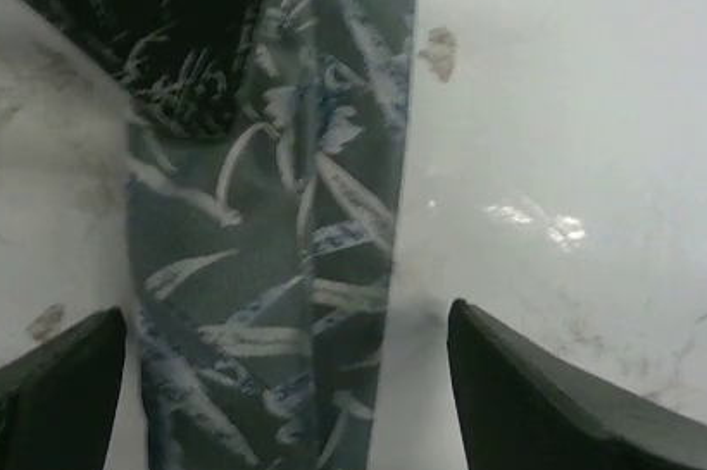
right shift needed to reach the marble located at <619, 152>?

Yep.

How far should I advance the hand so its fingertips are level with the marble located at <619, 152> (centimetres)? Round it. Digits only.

3

